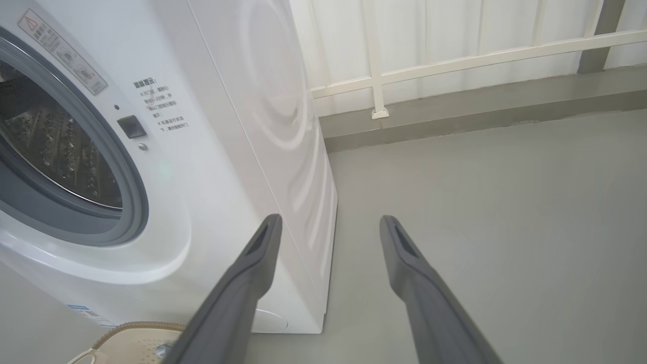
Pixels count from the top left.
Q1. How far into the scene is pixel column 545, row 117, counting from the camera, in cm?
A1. 88.9

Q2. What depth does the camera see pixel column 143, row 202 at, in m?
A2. 0.328

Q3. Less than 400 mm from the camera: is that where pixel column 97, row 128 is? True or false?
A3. True.

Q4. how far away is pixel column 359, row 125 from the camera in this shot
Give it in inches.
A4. 42.4

